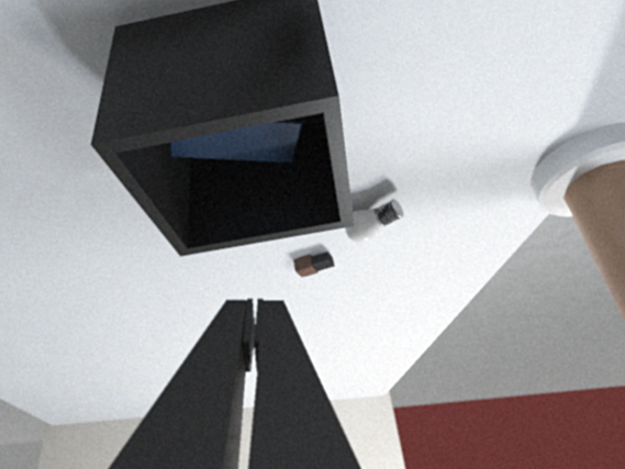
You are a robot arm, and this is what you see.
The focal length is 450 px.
> How far is the plug at (313, 264) from me, looking through this camera? A rough figure will do. Spell it out.
Forty-two centimetres
> Find the difference in distance from the camera, the surface at (378, 384) versus the bulb at (374, 221). A rough figure will do. Spell it out.
Fifty-three centimetres
> The bin at (219, 92) — depth? A rough figure will do. Spell it out.
Eighteen centimetres
> Distance of the bin at (219, 92) relative to the plug at (313, 264)? A rough figure will do. Spell it out.
Twenty-six centimetres
> What distance is the surface at (155, 387) from the camera at? A rough figure will do. Spell it out.
Seventy-four centimetres
> Depth to the surface at (53, 147), please. A rough figure will do. Spell it out.
Twenty-eight centimetres
